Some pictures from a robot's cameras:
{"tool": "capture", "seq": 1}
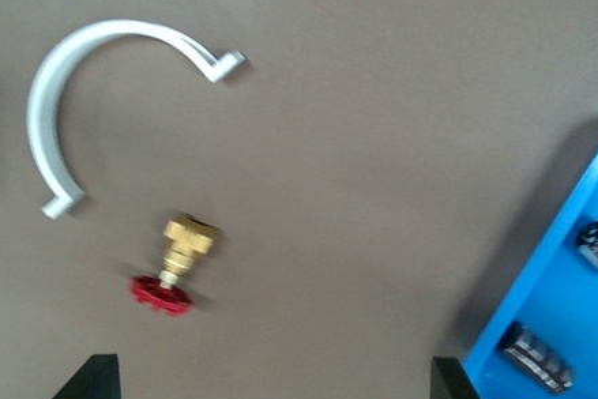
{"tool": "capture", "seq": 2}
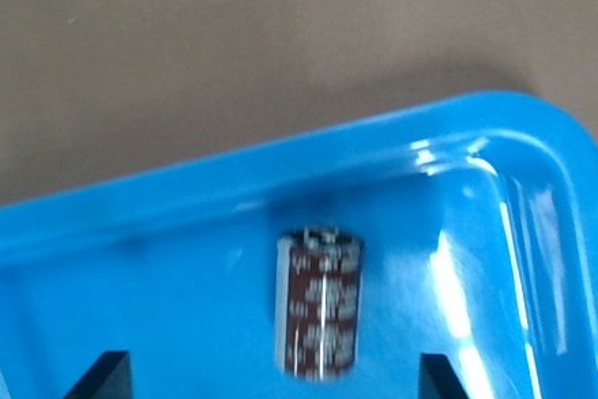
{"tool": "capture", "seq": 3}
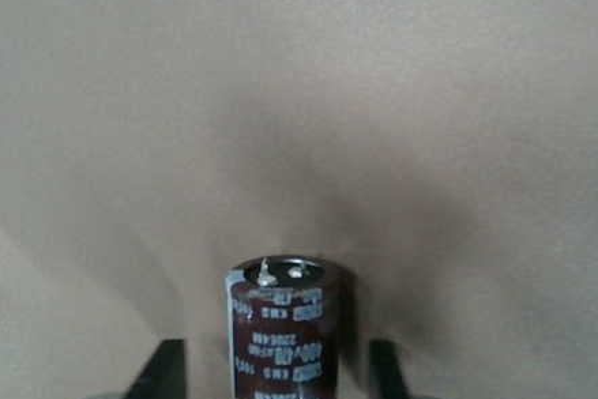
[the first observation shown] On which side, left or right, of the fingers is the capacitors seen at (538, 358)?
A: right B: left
A: right
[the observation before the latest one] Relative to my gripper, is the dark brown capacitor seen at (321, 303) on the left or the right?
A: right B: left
A: right
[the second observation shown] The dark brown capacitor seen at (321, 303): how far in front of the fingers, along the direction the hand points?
1.1 cm
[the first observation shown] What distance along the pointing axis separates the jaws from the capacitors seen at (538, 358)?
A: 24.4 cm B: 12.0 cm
A: 24.4 cm
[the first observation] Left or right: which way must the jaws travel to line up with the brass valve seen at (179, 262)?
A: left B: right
A: left
